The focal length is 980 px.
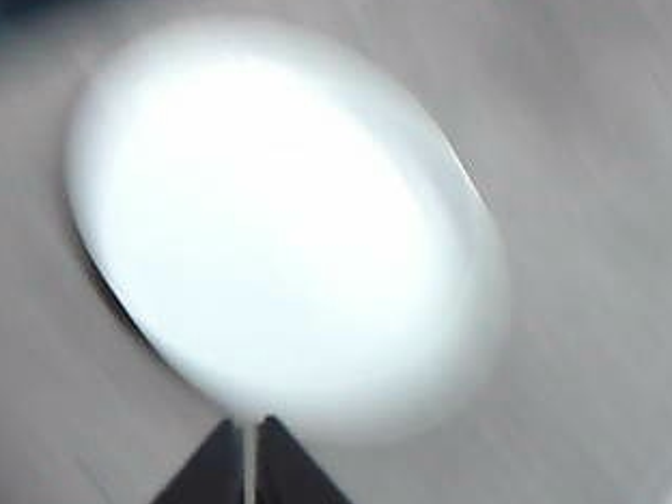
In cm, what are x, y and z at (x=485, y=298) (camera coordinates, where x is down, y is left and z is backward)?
(2.1, -6.8, -45.3)

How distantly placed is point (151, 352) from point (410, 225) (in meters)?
0.144

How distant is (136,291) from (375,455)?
0.120 meters

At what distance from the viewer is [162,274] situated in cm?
42.0

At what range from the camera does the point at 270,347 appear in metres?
0.417

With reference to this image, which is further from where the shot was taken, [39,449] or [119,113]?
[119,113]

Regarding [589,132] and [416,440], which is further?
[589,132]

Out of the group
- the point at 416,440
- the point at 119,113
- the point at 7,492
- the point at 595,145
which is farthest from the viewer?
the point at 595,145

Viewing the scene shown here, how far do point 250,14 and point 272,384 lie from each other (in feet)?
0.731

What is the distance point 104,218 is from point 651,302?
269 millimetres

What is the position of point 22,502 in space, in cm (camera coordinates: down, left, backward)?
(9.2, 11.5, -35.6)

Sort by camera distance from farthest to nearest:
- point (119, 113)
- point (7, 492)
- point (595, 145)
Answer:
point (595, 145)
point (119, 113)
point (7, 492)

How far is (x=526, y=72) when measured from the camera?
1.854 feet

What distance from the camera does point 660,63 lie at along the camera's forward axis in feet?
1.981

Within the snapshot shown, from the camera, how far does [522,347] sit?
18.06 inches

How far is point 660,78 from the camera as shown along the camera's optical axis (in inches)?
23.46

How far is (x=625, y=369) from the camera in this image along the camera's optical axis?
46.9 centimetres

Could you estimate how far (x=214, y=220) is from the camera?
0.444m

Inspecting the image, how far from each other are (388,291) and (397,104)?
0.343 ft

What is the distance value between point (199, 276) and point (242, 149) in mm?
77

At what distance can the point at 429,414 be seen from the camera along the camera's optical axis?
42.6 centimetres

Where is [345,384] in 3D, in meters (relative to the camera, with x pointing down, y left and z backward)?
(0.056, -0.004, -0.418)
